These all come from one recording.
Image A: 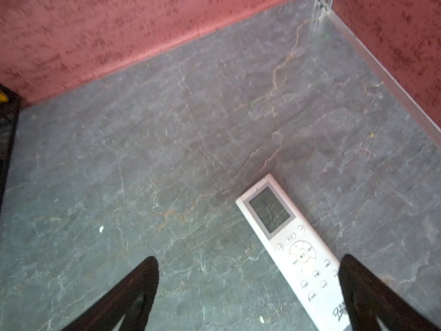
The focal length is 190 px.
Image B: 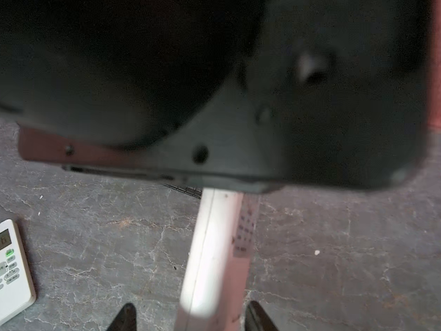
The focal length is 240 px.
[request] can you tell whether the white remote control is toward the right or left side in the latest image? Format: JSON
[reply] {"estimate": "left"}
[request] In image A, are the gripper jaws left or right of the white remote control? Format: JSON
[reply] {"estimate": "left"}
